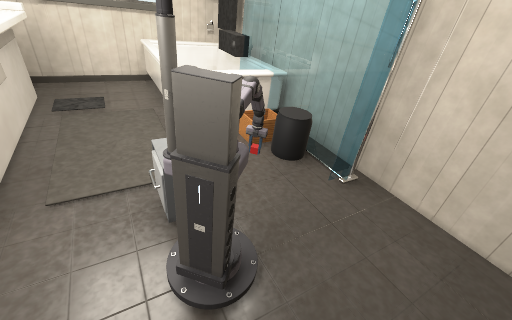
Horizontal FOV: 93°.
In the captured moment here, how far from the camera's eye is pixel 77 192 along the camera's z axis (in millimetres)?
1632

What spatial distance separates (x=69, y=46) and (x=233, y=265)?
12.365 ft

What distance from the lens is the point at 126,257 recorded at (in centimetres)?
130.4

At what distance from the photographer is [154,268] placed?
4.167ft

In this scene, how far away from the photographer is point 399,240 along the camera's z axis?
64.31 inches

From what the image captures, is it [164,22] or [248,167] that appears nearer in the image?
[164,22]

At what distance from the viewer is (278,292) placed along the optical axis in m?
1.24

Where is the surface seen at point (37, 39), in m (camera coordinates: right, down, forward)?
(-2.769, -1.527, 3.083)

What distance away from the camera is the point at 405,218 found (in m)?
1.83

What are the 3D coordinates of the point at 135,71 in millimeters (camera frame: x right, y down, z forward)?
(-1884, -1383, 3803)

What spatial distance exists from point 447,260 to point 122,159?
2.44m

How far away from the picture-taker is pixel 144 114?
2771mm

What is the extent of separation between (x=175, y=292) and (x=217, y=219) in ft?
1.72

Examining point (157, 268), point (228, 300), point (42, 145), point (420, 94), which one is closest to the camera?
point (228, 300)

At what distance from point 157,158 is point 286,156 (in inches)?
47.71

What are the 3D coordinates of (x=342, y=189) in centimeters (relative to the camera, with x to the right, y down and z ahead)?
(72.6, 24.8, 204.2)

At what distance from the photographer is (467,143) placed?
155.8cm

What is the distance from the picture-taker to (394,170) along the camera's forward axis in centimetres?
201.5

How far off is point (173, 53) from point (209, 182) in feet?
1.37

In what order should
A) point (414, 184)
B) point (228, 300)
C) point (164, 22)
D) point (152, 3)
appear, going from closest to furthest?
point (164, 22) → point (228, 300) → point (414, 184) → point (152, 3)

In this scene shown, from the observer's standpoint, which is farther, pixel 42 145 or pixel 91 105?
pixel 91 105

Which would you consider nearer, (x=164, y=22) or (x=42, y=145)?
(x=164, y=22)

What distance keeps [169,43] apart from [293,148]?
167.6 cm
